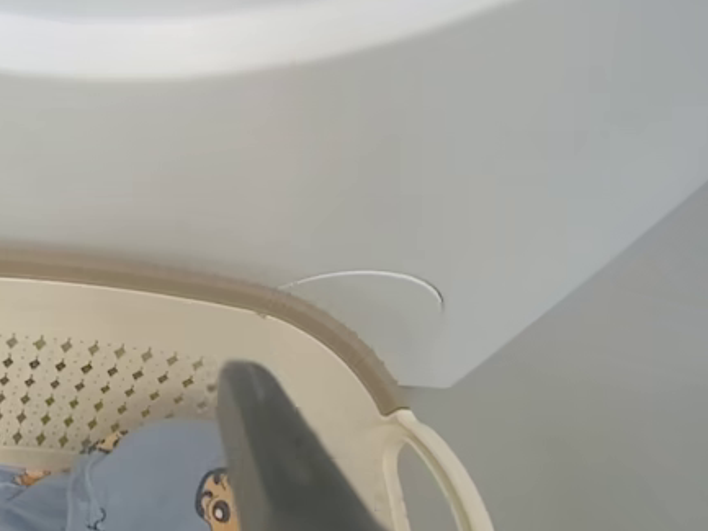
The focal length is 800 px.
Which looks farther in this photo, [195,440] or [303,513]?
[195,440]

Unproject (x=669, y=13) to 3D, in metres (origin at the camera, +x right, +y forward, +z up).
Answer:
(0.096, 0.302, 0.080)

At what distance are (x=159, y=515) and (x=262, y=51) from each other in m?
0.18

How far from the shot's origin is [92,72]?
263 millimetres

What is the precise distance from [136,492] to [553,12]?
0.761ft

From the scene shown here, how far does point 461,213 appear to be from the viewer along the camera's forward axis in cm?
37.0

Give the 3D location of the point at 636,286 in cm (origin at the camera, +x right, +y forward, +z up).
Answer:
(19.9, 69.2, -1.7)

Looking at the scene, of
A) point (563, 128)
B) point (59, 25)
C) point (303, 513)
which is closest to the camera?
point (303, 513)

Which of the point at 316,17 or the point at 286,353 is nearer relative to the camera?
the point at 316,17

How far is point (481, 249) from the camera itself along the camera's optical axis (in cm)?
39.5

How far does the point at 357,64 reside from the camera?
28.8cm

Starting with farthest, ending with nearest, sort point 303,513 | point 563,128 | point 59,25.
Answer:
point 563,128 > point 59,25 > point 303,513

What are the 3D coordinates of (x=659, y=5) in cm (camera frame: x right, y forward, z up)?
(9.2, 29.9, 8.2)

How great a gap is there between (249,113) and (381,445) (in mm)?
146

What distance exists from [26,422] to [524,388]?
0.33m

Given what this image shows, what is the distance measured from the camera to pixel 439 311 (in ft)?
1.44

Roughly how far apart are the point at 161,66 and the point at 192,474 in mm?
166

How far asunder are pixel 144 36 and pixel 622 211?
0.22 metres

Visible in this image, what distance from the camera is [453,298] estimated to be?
0.43 metres

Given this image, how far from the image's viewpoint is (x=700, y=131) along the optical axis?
1.170 ft

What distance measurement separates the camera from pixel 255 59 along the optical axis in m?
0.28

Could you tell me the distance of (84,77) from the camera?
26.3cm

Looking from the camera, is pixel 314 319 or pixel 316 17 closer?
pixel 316 17
